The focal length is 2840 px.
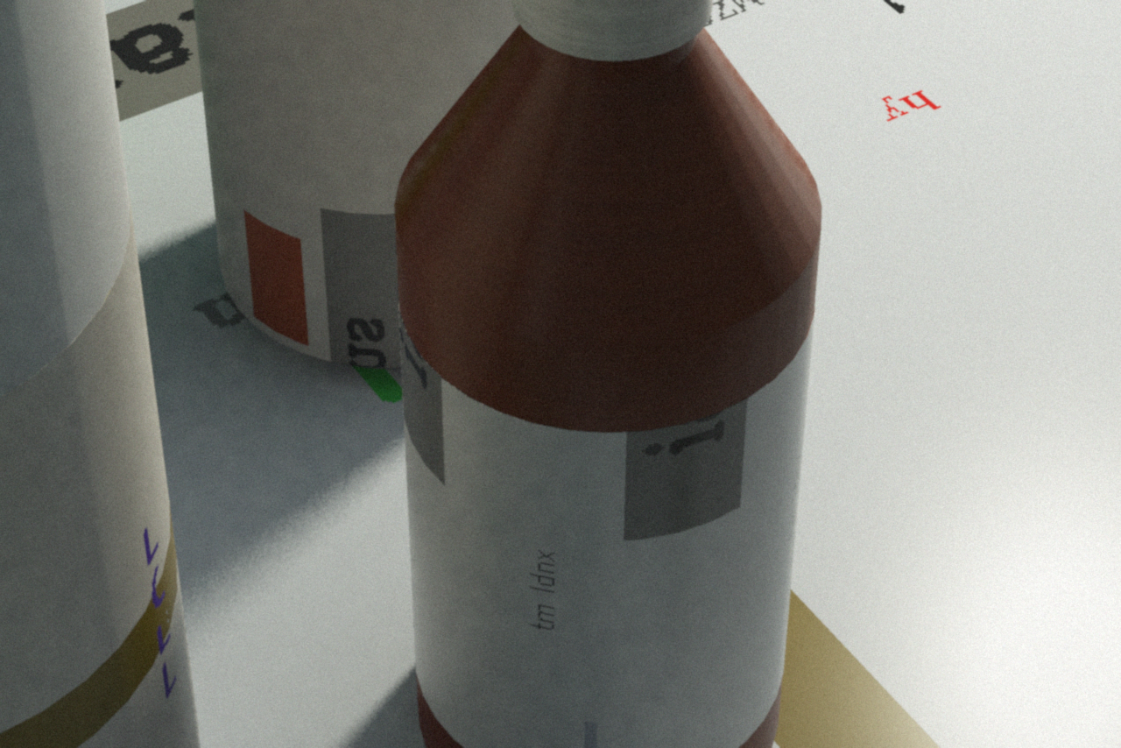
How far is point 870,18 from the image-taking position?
688mm

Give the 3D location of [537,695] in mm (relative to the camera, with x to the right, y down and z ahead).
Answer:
(-4, 54, 481)

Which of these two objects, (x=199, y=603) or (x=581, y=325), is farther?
(x=199, y=603)

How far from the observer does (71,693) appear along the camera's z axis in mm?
409

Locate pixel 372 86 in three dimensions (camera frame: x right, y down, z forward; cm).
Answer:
(-3.6, -5.5, 53.8)

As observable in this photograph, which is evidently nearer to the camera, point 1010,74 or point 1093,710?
point 1093,710

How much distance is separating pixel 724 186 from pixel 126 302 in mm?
93

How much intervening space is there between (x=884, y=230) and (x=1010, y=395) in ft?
0.188

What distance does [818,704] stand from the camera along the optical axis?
53.0 cm

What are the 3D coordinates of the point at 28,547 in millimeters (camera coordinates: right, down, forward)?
(-72, 24, 385)

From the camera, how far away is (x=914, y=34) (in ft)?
2.243

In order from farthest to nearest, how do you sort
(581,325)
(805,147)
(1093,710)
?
(805,147), (1093,710), (581,325)

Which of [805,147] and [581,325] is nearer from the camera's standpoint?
[581,325]

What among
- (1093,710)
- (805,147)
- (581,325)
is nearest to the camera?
(581,325)

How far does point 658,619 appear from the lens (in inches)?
18.37

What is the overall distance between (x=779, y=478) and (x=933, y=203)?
188 millimetres

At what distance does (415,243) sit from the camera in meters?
0.438

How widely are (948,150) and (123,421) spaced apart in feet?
0.992

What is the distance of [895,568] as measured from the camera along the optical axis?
0.556 meters

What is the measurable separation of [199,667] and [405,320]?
11.5 cm

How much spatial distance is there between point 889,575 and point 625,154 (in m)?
0.164

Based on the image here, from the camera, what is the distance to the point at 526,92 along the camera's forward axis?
421 millimetres

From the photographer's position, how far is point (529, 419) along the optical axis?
1.434 ft
